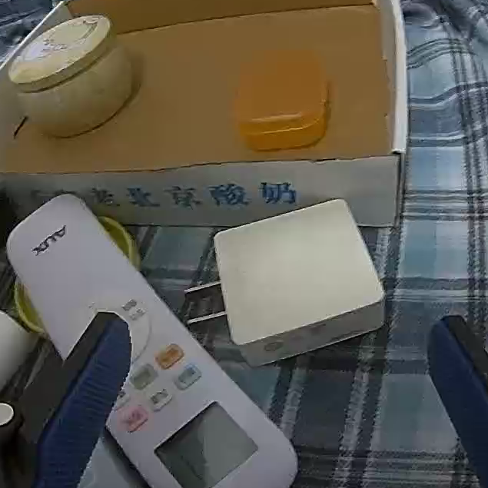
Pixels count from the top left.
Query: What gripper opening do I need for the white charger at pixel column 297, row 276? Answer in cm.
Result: 4.9 cm.
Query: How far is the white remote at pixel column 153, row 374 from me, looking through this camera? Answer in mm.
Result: 133 mm.
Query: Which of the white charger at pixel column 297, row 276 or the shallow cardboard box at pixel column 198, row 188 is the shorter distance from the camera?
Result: The white charger.
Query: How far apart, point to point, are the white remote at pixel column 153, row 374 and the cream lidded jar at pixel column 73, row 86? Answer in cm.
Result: 16.9 cm.
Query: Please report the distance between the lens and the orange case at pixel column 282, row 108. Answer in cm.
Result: 21.0 cm.
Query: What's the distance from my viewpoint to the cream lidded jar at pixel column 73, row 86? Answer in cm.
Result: 23.6 cm.
